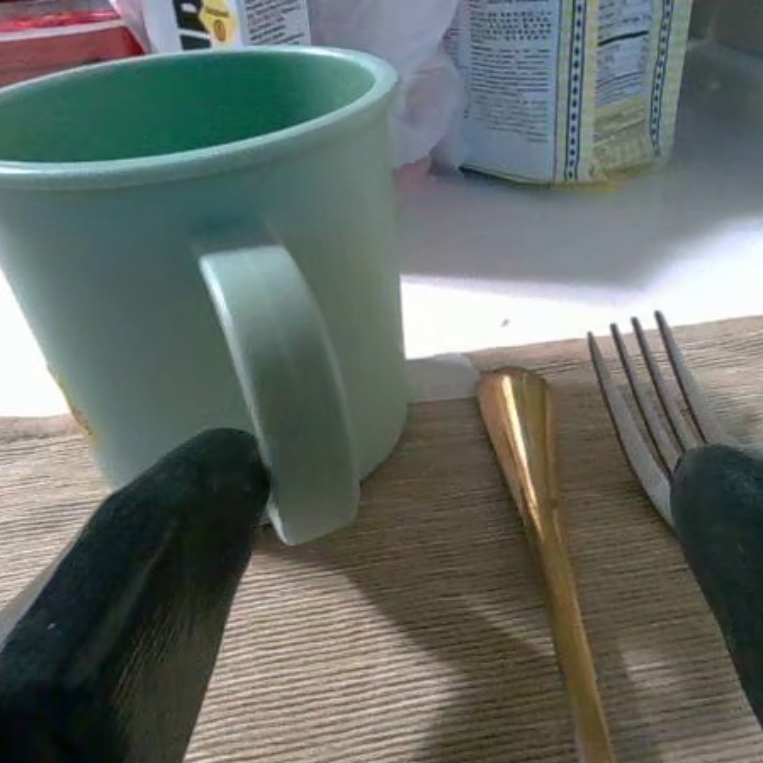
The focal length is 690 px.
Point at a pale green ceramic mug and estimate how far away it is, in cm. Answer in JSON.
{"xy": [184, 255], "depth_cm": 10.2}
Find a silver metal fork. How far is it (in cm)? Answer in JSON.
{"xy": [644, 398], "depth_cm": 16.5}
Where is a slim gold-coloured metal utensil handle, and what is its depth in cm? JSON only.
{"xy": [541, 542], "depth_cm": 13.5}
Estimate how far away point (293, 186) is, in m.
0.10
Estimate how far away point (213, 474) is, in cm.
8.8
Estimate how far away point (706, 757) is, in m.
0.10
